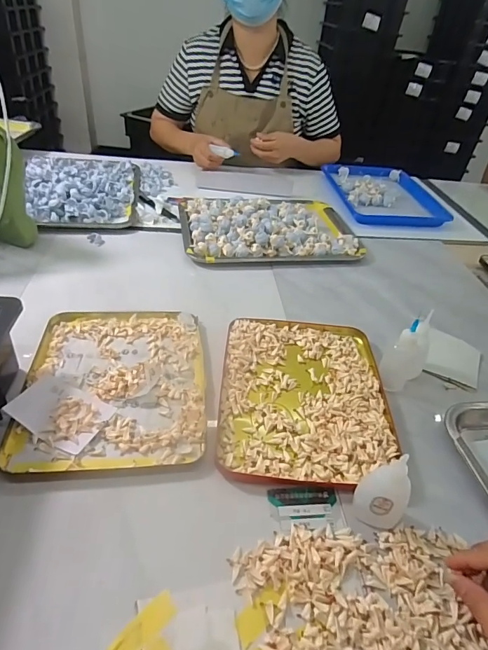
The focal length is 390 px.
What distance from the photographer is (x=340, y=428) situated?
443mm

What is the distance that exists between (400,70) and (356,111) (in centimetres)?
25.8

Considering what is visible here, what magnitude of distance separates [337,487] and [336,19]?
7.278 ft

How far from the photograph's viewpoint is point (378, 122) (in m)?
2.110

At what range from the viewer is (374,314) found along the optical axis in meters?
0.628

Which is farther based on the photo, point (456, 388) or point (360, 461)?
point (456, 388)

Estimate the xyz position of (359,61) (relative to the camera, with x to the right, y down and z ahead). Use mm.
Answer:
(563, -1288, 1921)

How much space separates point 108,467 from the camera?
38.9cm

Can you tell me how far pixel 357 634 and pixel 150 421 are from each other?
0.877 feet

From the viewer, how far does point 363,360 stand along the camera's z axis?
536 millimetres

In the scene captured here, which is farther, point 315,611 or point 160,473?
point 160,473

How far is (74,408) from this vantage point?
0.427 meters

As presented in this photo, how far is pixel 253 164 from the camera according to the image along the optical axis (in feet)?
3.450

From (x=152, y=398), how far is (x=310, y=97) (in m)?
0.962

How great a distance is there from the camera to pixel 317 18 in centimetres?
203.8

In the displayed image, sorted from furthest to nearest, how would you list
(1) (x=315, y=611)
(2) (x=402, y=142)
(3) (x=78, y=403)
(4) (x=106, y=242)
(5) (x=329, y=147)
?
(2) (x=402, y=142)
(5) (x=329, y=147)
(4) (x=106, y=242)
(3) (x=78, y=403)
(1) (x=315, y=611)

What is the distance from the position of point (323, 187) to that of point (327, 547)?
0.827m

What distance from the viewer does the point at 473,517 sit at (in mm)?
386

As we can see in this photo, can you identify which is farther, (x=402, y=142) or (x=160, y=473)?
(x=402, y=142)

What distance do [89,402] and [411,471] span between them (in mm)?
361

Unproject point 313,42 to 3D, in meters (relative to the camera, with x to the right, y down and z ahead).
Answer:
(0.372, -1.522, 2.118)

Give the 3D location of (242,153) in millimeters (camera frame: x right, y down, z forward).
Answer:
(-3, -452, 1039)

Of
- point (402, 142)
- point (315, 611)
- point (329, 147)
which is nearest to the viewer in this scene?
point (315, 611)
